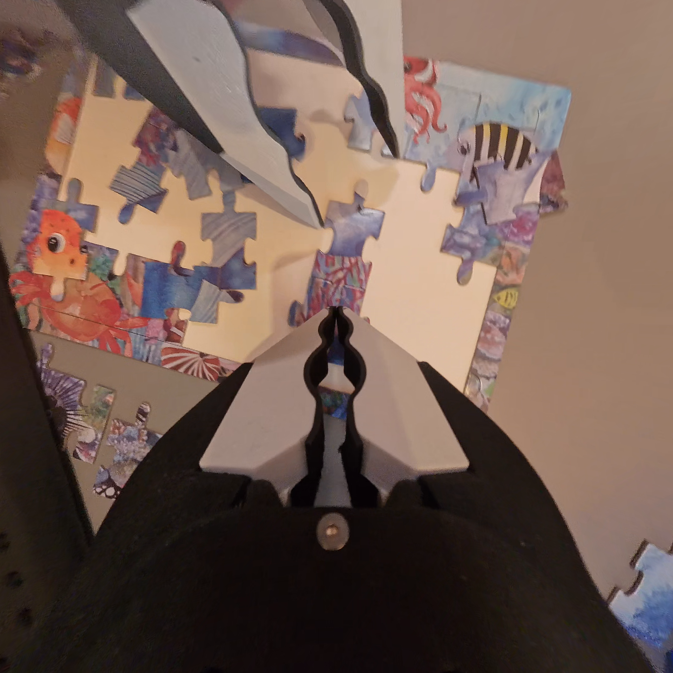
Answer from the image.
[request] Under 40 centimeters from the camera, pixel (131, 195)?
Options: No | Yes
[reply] Yes
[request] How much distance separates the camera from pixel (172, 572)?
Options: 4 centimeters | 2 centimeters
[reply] 4 centimeters
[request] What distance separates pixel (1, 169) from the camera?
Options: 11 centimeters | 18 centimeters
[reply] 18 centimeters
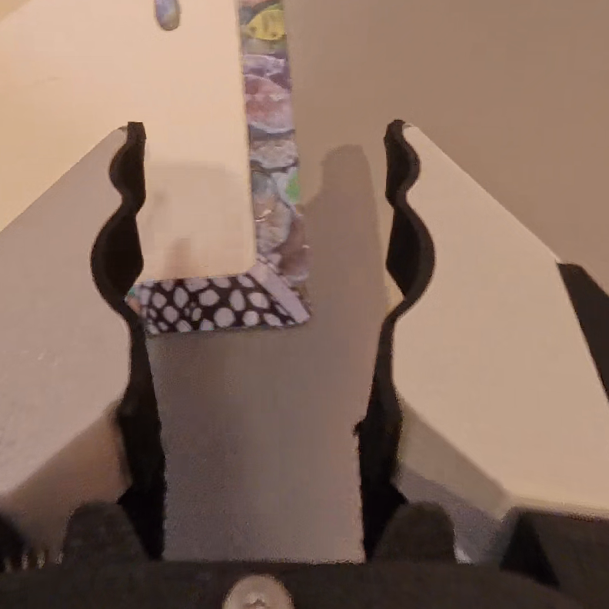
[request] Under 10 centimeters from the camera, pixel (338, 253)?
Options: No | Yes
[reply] No
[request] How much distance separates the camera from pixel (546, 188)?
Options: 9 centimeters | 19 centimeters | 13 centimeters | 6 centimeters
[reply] 19 centimeters
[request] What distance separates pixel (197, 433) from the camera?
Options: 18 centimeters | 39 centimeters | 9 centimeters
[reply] 18 centimeters
